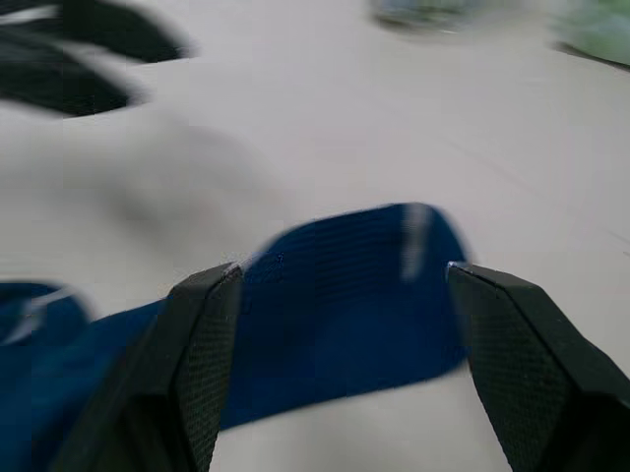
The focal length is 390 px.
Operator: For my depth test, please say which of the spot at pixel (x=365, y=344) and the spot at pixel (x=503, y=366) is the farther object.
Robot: The spot at pixel (x=365, y=344)
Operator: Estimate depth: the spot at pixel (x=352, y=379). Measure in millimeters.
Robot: 153 mm
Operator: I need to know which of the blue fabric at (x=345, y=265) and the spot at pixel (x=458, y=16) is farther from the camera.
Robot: The spot at pixel (x=458, y=16)
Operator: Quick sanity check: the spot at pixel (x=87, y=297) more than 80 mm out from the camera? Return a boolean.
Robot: True
